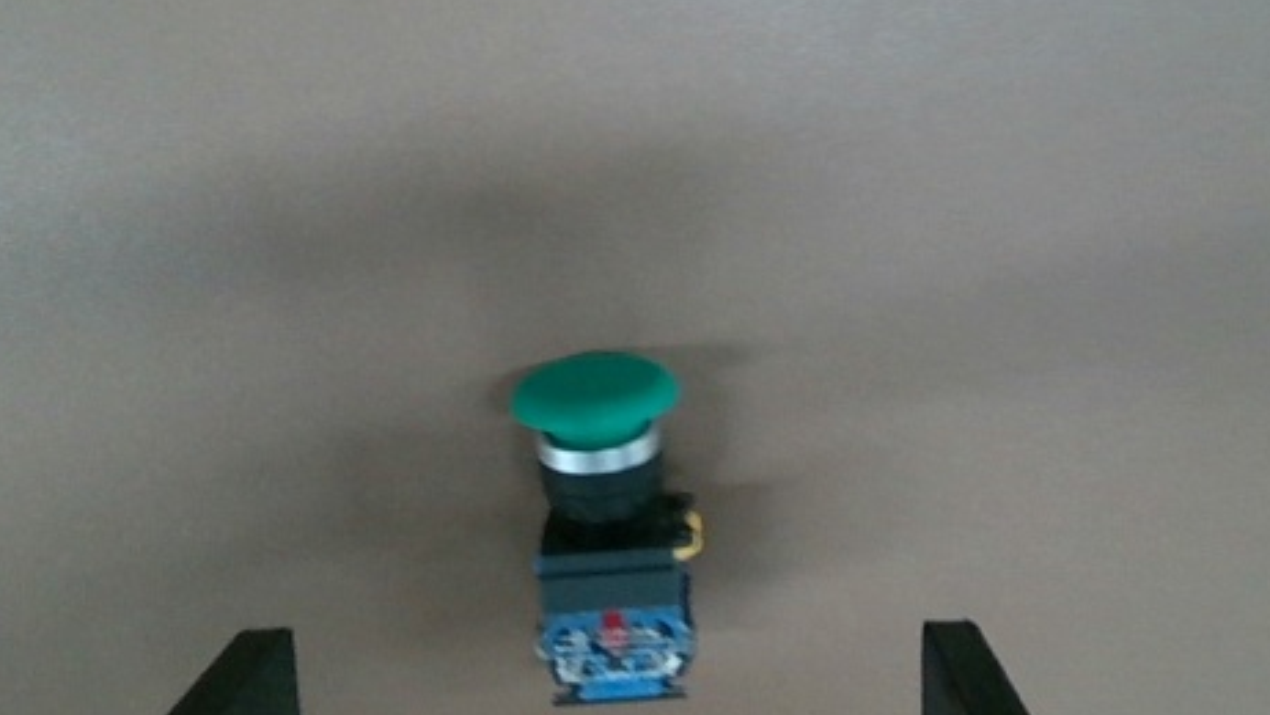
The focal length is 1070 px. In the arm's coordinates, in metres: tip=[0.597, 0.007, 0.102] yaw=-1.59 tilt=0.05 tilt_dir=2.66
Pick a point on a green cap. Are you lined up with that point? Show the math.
Green cap: pixel (592, 402)
Where the gripper would land: (636, 463)
Error right in the image ~ -0.009 m
Error up in the image ~ 0.015 m
Image right, in the arm's axes = (cos(yaw), sin(yaw)) = (cos(-1.59), sin(-1.59)) = (-0.019, -1.000)
Image up, in the arm's axes = (-sin(yaw), cos(yaw)) = (1.000, -0.019)
Move = error right * image right + error up * image up = -0.009 * (-0.019, -1.000) + 0.015 * (1.000, -0.019) = (0.015, 0.009) m
Goal = tip + move = (0.597, 0.007) + (0.015, 0.009) = (0.612, 0.016) m
Distance to move = sqrt(0.015**2 + 0.009**2) = 0.017 m
Lined up (within 0.02 m)? 0.017 < 0.02, so yes
